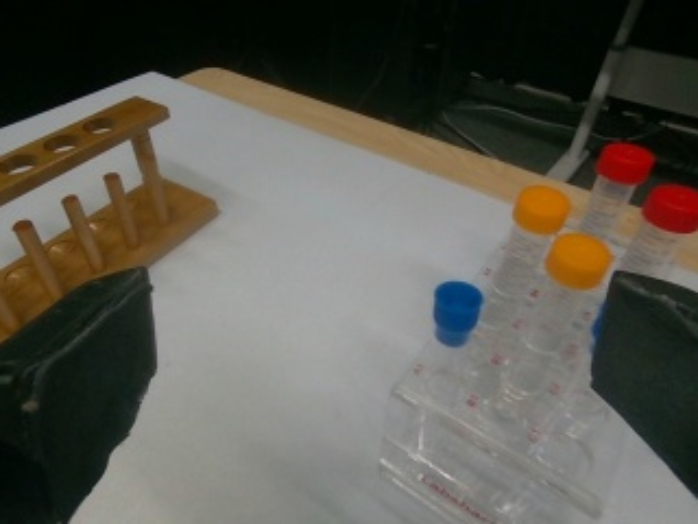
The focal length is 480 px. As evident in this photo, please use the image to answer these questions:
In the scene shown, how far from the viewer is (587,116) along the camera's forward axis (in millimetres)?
1542

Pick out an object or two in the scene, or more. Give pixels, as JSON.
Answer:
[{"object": "clear rack", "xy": [474, 459]}]

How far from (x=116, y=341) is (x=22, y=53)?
1.189m

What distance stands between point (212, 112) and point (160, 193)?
0.729 ft

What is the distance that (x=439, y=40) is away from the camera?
159.6cm

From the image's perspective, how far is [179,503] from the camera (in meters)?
0.218

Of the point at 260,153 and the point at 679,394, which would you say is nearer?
the point at 679,394

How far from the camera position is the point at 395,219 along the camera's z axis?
0.387 metres

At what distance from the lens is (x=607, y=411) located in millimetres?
187

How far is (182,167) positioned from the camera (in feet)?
1.418

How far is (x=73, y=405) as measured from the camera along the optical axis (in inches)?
2.38

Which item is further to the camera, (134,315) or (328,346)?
(328,346)

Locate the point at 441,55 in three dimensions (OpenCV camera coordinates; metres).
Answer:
(0.307, -0.688, 1.596)

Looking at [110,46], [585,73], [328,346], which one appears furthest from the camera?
[585,73]

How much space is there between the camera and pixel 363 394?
26.7cm

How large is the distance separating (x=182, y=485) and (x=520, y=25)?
2.179m

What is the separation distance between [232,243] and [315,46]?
52.23 inches

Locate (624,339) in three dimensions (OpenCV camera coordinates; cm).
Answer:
(4.7, 1.3, 8.3)
